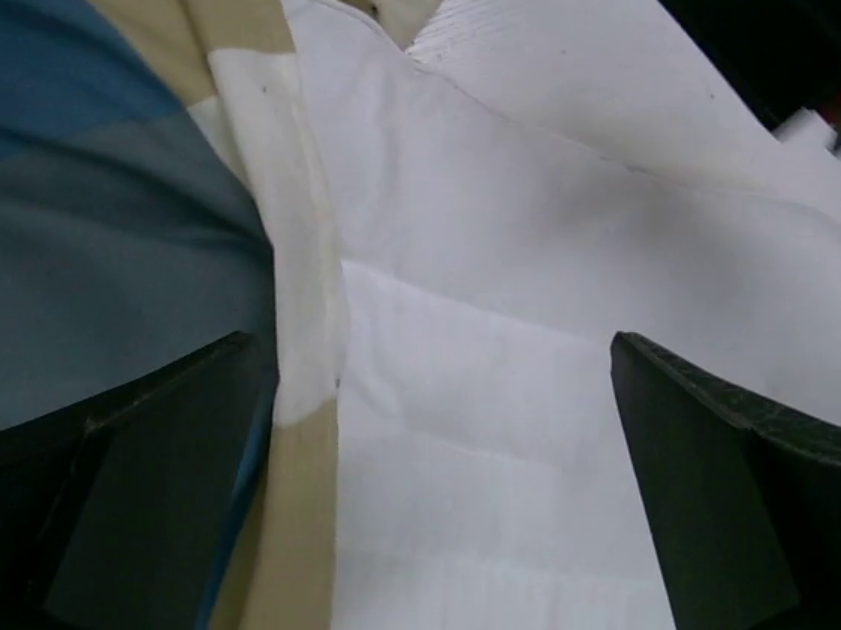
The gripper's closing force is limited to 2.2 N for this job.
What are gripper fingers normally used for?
They are used to grasp and hold objects.
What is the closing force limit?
2.2 N
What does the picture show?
A close view from a gripper with two dark fingers over white fabric, next to a blue, grey, tan and cream cloth.
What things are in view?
White fabric, multicoloured cloth, dark gripper fingers, white surface
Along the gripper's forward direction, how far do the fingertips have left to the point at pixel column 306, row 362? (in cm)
7.3
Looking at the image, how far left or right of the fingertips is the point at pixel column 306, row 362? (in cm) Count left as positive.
7.5
